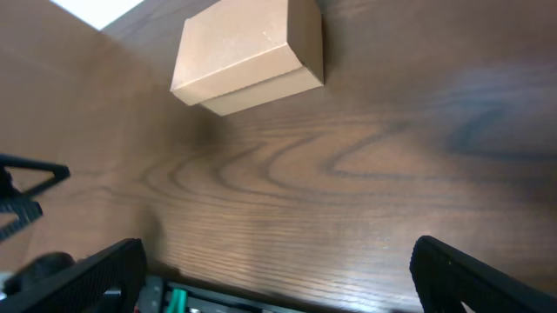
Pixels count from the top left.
> Where along the depth axis is the spot at column 290, row 229, counting from the camera? [mm] Roughly is fine. Number only.
356
> Where along the depth axis is the spot at column 366, row 126, counting from the camera? [mm] Roughly is fine. Number only.
340
> Where along the depth axis is the spot at column 85, row 301, counting from the camera? [mm] Roughly is fine. Number only.
69
> Where along the depth axis is the spot at column 36, row 268, counting from the camera? [mm] Roughly is fine. Number only.
367
